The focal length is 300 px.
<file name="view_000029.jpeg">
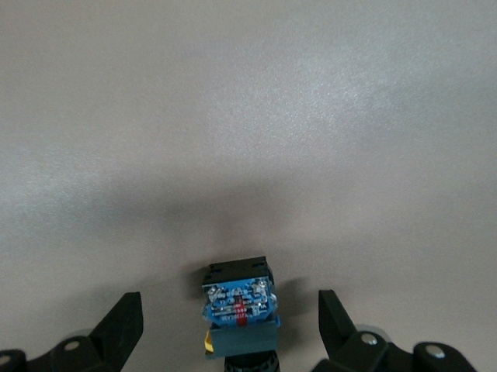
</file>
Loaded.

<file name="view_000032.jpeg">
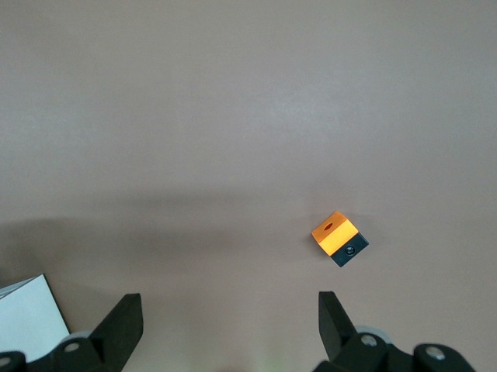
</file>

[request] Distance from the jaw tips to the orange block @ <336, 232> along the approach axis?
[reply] about 0.384 m
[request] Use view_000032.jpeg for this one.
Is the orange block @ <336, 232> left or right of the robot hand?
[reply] right
